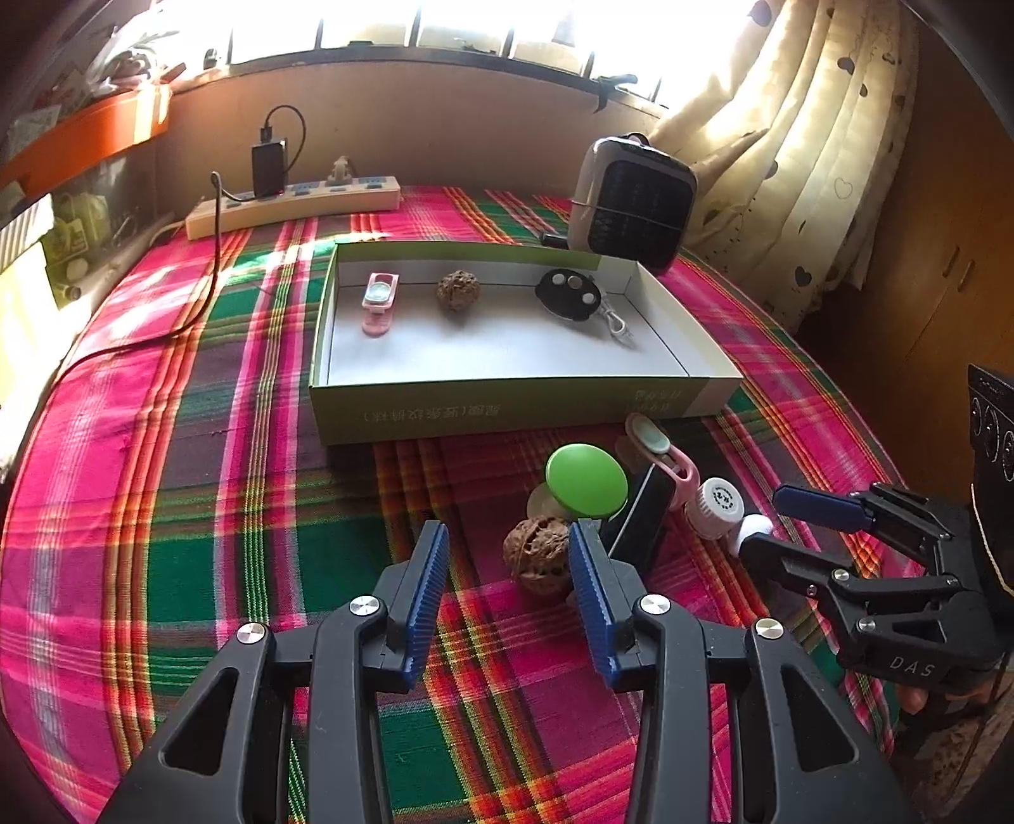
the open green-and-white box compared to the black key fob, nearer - the open green-and-white box
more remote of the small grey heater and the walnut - the small grey heater
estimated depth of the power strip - 12.7 inches
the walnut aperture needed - 1.1 inches
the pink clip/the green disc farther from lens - the pink clip
